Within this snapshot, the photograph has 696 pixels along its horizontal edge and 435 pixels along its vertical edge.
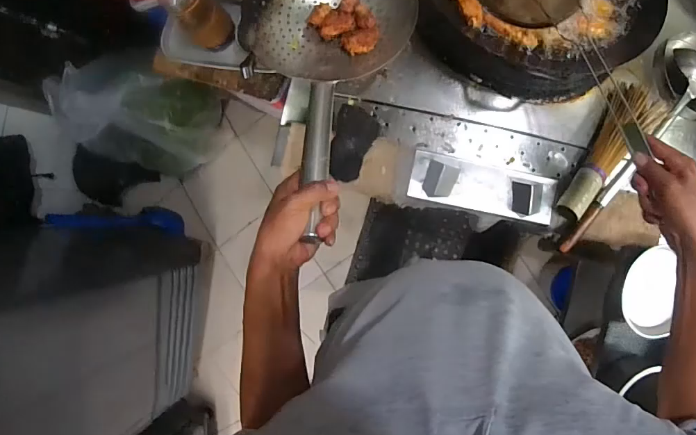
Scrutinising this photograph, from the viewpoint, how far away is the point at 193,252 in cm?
138.6

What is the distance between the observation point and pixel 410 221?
1.376 metres

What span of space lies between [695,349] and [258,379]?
0.477 meters

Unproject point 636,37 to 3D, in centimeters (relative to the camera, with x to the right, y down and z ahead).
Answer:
(46.9, -30.2, 54.3)

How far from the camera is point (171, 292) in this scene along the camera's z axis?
3.968 feet

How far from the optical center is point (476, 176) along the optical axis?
2.271 feet

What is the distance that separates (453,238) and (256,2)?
1006 millimetres

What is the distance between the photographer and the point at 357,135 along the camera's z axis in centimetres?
74.2

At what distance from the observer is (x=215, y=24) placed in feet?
2.479

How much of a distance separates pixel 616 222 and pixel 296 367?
568mm

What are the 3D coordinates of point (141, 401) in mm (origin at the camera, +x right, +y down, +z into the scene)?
(-670, 573, 1142)

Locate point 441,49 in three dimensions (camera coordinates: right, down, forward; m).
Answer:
(0.164, -0.305, 0.718)

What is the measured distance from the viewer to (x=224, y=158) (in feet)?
4.854

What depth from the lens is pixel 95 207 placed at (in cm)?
144.8

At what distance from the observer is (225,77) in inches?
32.00
